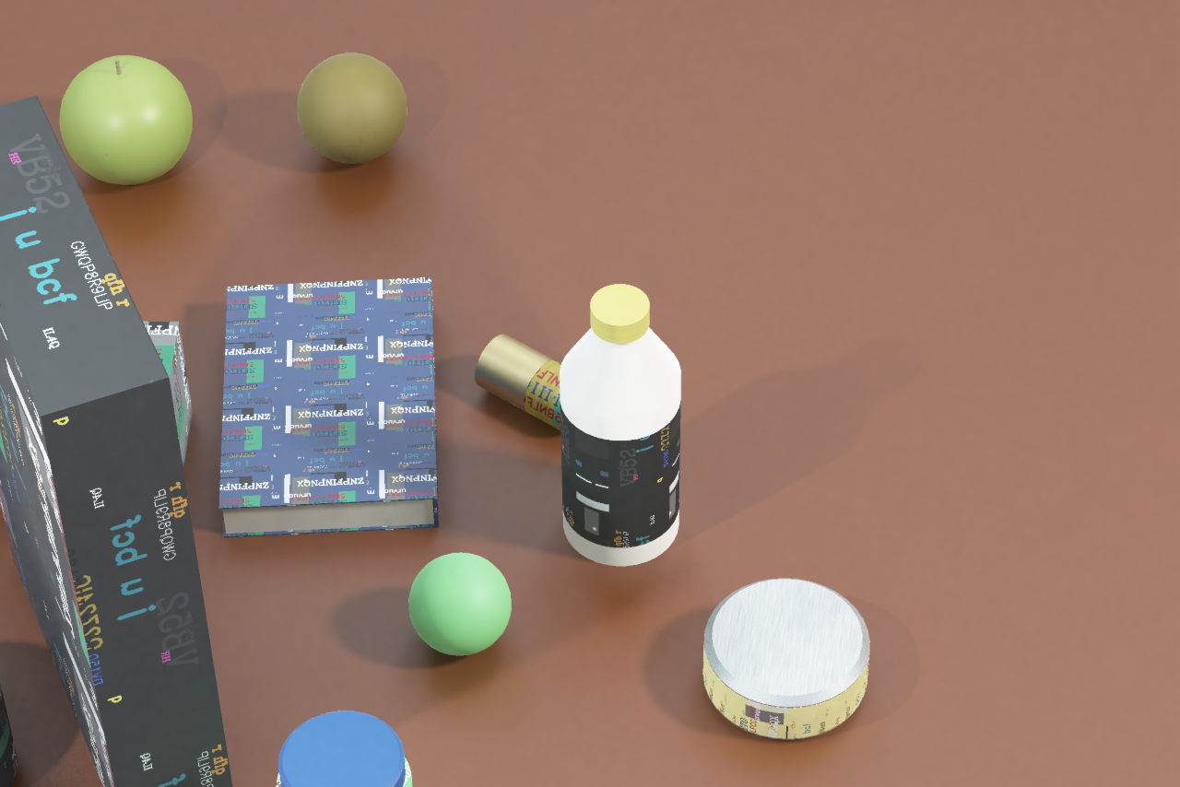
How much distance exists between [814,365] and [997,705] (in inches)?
10.19

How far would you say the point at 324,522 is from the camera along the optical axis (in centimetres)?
169.3

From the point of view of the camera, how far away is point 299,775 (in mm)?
1455

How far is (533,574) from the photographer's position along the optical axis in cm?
167.4

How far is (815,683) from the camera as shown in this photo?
1.58 meters

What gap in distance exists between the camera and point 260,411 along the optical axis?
1.73 metres

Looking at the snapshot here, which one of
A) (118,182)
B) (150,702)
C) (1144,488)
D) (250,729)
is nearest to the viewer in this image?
(150,702)

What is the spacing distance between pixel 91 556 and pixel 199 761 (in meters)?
0.17

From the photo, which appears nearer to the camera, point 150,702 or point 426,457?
point 150,702

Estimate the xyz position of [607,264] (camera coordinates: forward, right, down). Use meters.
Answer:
(1.840, 0.010, -0.076)

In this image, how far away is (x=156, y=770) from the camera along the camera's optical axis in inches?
60.05

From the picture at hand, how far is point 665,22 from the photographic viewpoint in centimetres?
199.3

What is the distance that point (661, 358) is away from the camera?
1.60 metres

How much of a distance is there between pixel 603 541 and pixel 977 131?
41.8 cm

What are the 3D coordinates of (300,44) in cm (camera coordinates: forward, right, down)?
(198.1, -18.4, -22.1)

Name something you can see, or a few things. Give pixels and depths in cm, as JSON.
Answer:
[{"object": "book", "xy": [329, 408], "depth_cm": 172.7}, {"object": "bottle", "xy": [620, 434], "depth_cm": 160.3}]

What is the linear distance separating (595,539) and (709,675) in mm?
112
